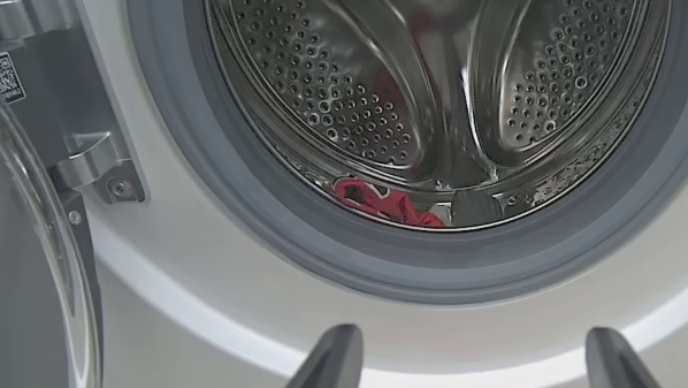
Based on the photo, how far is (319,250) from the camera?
0.35 m

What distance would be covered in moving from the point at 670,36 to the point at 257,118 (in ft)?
0.78

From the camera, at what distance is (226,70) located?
0.33 meters

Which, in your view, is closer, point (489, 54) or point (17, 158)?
point (17, 158)

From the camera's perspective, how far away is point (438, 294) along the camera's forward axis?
1.172 ft

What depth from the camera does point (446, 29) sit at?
0.33 meters

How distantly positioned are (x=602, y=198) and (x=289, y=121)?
0.20m

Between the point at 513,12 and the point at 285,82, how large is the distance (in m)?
0.14

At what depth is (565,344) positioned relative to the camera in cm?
36.3

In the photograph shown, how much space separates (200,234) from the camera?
35.5 centimetres

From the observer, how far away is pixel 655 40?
287mm

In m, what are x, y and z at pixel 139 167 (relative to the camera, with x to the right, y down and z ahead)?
(-0.107, -0.013, 0.338)

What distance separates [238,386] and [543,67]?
0.28 metres

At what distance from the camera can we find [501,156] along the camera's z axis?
35.4 cm

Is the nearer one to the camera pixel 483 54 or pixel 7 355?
pixel 7 355

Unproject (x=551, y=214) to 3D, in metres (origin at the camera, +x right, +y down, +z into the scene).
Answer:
(0.134, 0.013, 0.348)

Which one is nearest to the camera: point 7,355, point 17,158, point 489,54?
point 17,158

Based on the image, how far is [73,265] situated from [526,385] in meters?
0.29

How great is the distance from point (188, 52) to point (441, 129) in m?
0.15

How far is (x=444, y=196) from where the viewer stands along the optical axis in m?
0.37

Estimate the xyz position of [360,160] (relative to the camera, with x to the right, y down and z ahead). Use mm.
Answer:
(12, -21, 374)

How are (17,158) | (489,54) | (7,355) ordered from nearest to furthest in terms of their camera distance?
(17,158) → (7,355) → (489,54)

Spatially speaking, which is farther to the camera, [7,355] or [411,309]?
[411,309]
